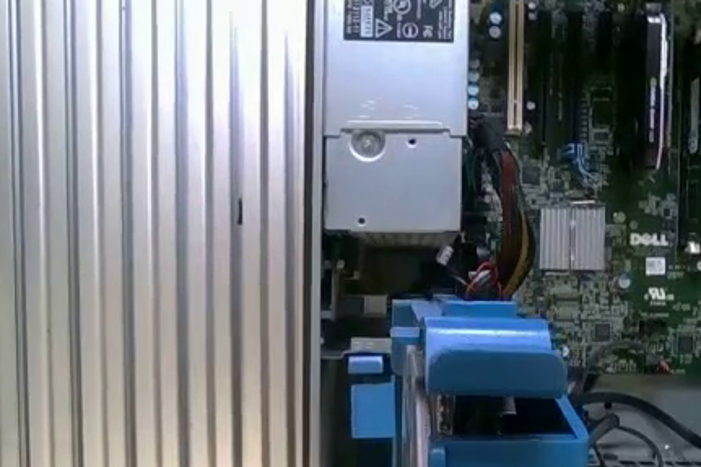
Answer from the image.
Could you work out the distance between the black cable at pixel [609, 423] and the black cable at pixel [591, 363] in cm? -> Around 5.0 centimeters.
